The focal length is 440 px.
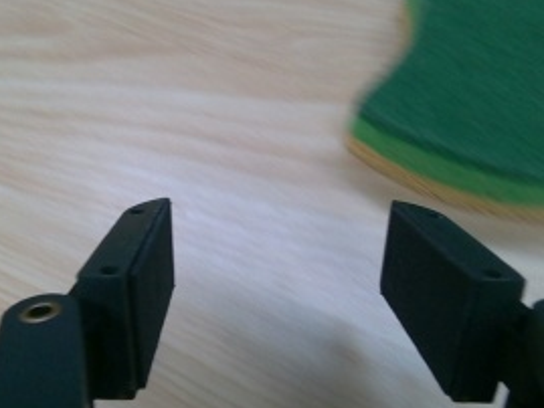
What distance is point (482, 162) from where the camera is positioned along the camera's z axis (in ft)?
0.42

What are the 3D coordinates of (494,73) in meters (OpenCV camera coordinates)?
(0.069, -0.041, 0.143)

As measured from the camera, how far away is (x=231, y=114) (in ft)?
0.55

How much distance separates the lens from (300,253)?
140mm

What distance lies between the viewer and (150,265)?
0.08 meters

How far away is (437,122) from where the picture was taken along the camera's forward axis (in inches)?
5.27

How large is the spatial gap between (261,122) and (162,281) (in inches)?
3.62

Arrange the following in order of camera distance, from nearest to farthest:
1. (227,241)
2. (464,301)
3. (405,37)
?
(464,301) → (227,241) → (405,37)

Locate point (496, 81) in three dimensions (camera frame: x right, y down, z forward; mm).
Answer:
(69, -38, 141)

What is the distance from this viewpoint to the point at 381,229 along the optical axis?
14.5cm

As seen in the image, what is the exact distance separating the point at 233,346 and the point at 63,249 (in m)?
0.06

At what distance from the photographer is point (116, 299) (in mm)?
68

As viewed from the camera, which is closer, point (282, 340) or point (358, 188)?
point (282, 340)

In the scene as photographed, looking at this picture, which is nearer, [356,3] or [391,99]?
[391,99]

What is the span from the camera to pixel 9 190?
149 millimetres

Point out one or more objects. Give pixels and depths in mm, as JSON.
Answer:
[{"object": "green sponge", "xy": [506, 87], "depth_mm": 140}, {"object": "pale tabletop", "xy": [21, 108], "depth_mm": 168}]

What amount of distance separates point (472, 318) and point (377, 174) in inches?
3.41

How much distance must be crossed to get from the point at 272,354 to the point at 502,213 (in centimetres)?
8.7
